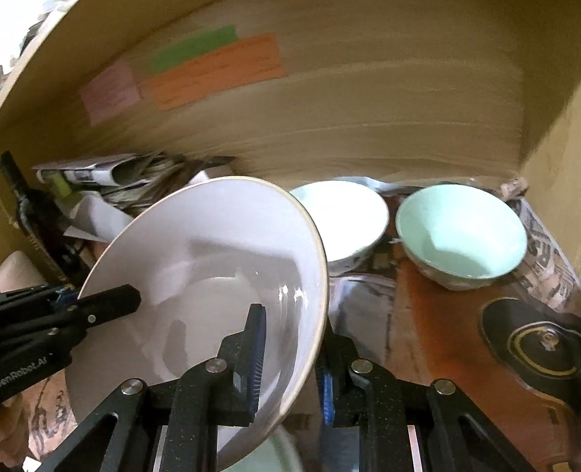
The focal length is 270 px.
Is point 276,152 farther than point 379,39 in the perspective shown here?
Yes

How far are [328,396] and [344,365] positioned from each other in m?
0.012

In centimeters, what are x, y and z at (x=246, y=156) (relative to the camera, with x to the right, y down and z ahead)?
(-6.5, -11.8, 39.0)

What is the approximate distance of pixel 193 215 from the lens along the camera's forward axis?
0.161 meters

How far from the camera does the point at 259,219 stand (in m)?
0.141

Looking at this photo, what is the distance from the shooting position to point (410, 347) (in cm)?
20.4

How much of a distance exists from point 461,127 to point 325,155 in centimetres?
19.3

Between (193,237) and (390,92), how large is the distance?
282 mm

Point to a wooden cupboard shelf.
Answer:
[380,100]

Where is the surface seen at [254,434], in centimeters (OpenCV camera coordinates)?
(-1.1, 5.9, 6.5)

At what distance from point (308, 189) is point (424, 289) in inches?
7.62

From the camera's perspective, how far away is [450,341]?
0.195 m

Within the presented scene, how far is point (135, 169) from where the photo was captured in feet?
1.187

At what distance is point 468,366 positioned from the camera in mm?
169

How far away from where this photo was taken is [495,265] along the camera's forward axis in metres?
0.229

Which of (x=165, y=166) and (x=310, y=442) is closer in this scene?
(x=310, y=442)

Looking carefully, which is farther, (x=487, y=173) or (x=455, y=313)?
(x=487, y=173)

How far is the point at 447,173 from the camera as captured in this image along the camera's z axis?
33.0 cm
